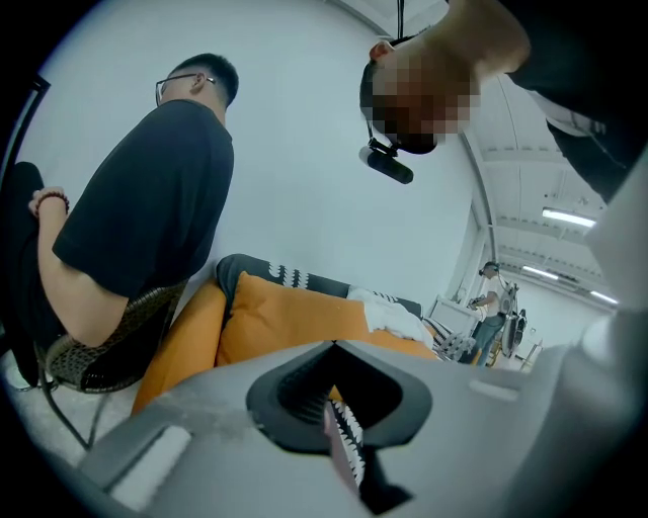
farther item, the spot at pixel (358, 266) vs the spot at pixel (439, 290): spot at pixel (439, 290)
the spot at pixel (423, 207) depth (from camera) (centimeters): 97.9
the spot at pixel (274, 259) observed depth (centimeters): 59.3
